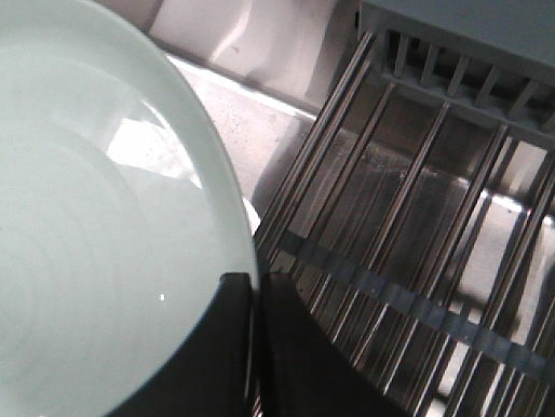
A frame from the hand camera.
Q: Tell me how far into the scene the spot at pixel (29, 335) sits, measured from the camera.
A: roughly 159 millimeters
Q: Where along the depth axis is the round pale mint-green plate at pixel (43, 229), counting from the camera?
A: roughly 159 millimeters
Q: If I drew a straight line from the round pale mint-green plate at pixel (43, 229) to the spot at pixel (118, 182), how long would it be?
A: roughly 28 millimeters
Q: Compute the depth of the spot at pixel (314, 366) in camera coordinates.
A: roughly 80 millimeters
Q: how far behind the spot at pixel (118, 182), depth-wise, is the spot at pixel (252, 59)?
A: roughly 283 millimeters
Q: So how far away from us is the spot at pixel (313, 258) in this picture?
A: roughly 314 millimeters
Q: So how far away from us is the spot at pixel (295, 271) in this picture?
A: roughly 316 millimeters
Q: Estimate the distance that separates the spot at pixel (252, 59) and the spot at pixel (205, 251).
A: roughly 321 millimeters
